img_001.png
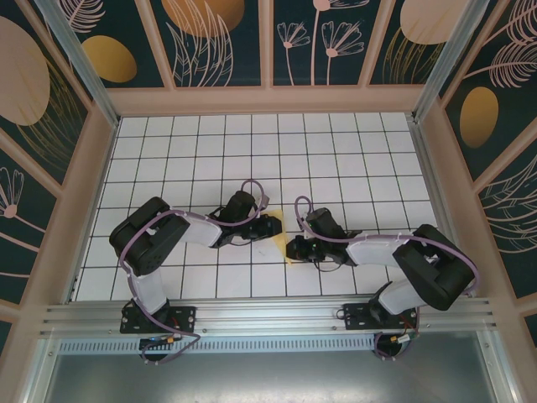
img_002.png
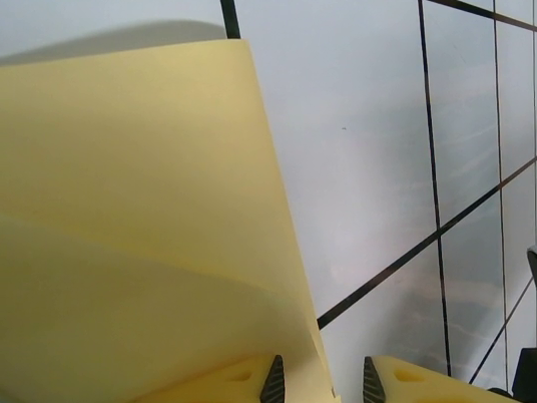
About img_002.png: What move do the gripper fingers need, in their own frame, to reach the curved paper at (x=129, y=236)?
left by 1.4 in, up by 1.5 in, back by 0.2 in

